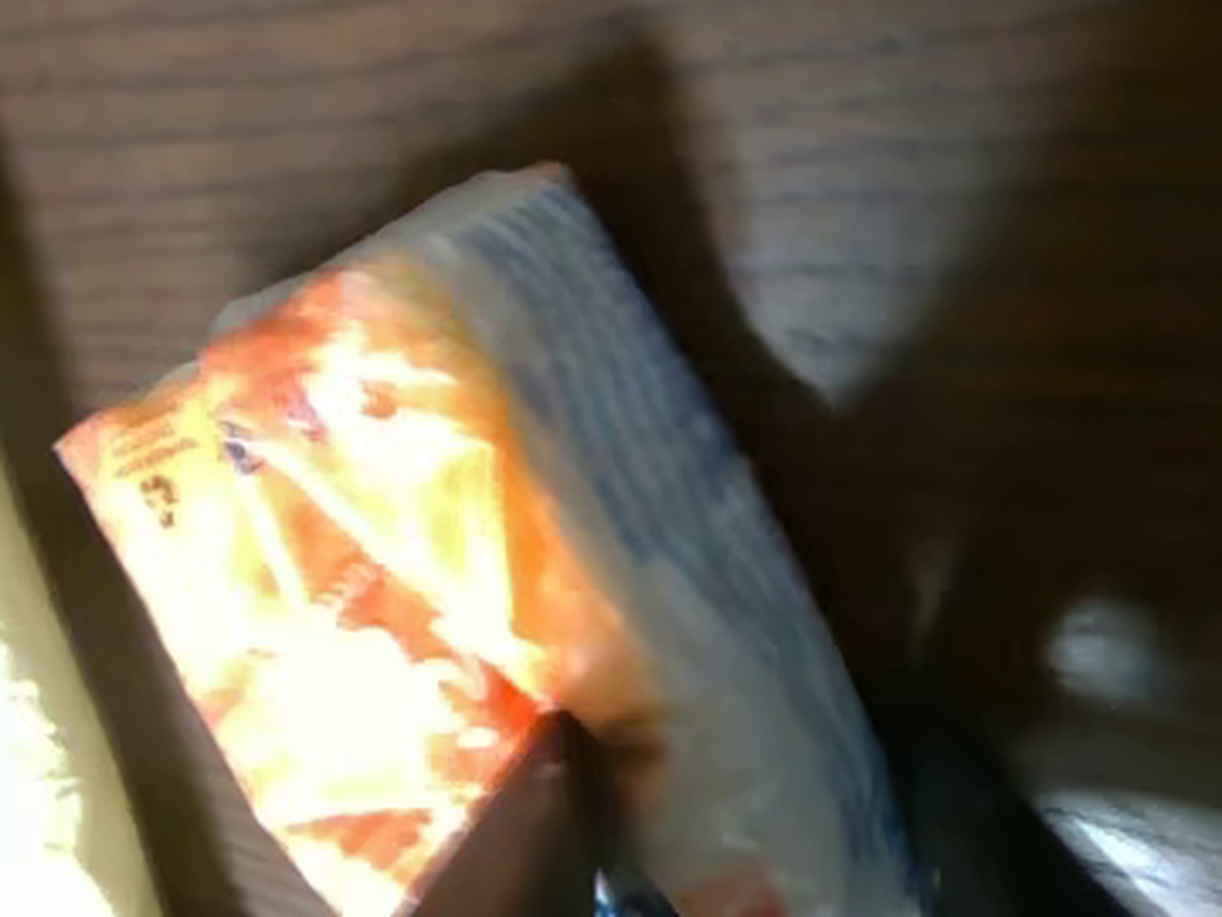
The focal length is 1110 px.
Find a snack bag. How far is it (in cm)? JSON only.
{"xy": [432, 511], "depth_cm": 8.0}
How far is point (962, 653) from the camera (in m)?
0.09
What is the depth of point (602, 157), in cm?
9.3
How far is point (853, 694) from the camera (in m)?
0.09
